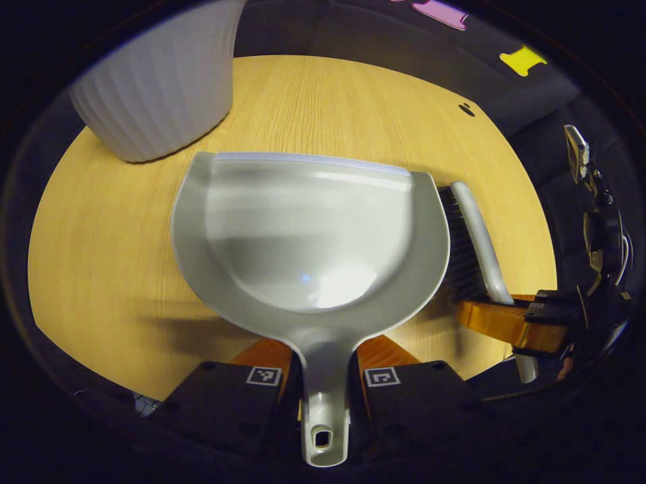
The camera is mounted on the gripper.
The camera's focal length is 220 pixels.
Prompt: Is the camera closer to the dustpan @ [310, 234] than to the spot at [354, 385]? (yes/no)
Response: No.

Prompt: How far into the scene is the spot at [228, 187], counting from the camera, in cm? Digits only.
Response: 14.3

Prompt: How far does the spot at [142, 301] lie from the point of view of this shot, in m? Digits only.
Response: 0.124

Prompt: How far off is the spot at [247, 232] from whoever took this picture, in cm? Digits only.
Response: 14.2

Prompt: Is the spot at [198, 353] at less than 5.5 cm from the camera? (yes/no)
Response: No.

